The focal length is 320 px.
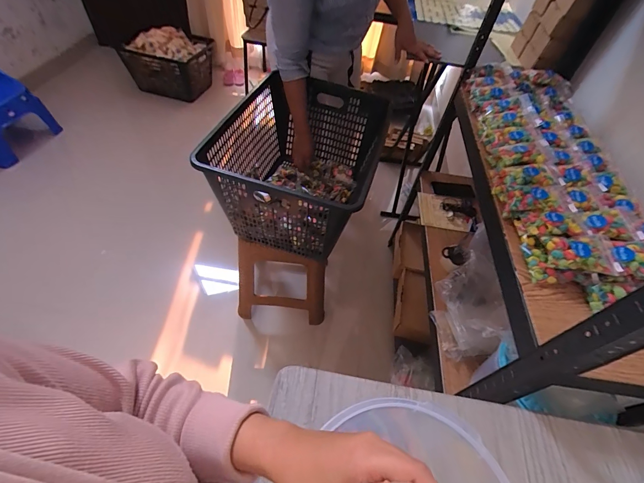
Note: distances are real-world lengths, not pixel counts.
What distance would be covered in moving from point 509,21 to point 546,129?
96.7cm

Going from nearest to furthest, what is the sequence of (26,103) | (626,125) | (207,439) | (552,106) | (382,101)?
1. (207,439)
2. (626,125)
3. (552,106)
4. (382,101)
5. (26,103)

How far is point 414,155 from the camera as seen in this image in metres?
2.29

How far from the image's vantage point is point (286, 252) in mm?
1026

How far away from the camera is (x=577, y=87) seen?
36.06 inches

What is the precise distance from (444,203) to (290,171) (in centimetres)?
58.9

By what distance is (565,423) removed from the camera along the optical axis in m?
0.49

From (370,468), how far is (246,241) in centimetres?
86.4

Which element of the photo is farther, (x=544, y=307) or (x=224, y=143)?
(x=224, y=143)

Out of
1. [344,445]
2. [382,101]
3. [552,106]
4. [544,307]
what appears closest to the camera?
[344,445]

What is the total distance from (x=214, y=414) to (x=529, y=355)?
45.6cm

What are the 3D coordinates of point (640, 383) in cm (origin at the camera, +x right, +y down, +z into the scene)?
(45.1, 20.1, 44.8)

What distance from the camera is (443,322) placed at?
86.8cm

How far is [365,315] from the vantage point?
6.368ft

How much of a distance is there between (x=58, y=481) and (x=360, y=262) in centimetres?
171.8

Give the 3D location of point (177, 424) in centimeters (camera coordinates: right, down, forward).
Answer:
(-13.2, 16.7, 29.0)

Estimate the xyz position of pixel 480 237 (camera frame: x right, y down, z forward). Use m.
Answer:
(0.534, -0.012, 1.069)

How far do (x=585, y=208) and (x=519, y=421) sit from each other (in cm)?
40.7

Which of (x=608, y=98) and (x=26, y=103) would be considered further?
(x=26, y=103)

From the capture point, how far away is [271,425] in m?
0.27

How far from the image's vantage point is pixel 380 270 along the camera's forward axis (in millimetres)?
1836

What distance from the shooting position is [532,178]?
645mm

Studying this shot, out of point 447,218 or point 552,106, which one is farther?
point 447,218
